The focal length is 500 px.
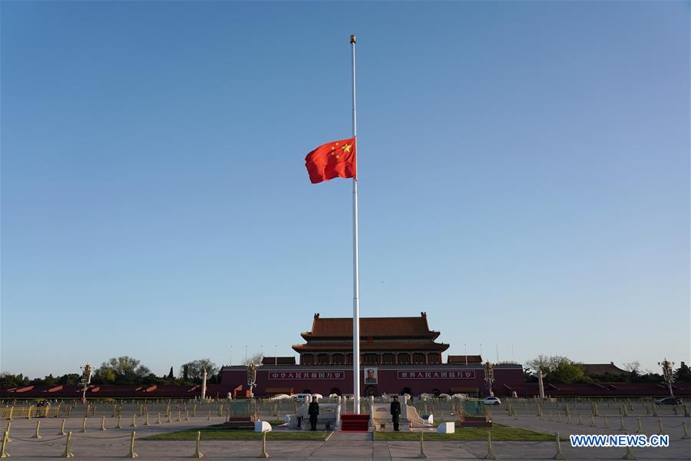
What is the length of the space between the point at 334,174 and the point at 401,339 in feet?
177

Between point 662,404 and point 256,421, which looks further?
point 662,404

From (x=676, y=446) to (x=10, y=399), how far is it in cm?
7298

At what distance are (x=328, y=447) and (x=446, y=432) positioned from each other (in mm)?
7530

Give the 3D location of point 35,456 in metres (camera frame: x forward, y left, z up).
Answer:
(15.58, 9.60, -7.01)

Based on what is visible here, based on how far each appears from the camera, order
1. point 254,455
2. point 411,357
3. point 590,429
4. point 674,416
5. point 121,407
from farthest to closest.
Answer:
point 411,357
point 121,407
point 674,416
point 590,429
point 254,455

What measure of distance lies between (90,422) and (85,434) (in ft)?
36.2

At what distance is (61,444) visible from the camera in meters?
19.4

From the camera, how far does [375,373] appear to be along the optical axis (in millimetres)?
66812

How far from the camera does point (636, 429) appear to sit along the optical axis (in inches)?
982

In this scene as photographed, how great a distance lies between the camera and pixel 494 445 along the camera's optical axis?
18.5 meters

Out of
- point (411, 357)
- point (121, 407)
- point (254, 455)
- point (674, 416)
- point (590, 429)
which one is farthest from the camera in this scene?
point (411, 357)

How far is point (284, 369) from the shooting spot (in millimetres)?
68375

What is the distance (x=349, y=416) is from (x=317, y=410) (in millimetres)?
1675

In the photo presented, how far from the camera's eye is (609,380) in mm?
78562

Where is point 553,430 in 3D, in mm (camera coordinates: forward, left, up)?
(24281, -10069, -9661)

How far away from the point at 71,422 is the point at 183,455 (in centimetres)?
2190

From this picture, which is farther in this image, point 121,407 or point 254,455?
point 121,407

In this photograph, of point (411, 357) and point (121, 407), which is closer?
point (121, 407)

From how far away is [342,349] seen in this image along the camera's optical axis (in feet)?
237

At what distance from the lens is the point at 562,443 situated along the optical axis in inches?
733

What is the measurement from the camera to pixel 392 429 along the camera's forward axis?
24547 millimetres

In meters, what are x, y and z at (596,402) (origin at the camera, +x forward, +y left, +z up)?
(47.69, -23.85, -16.28)
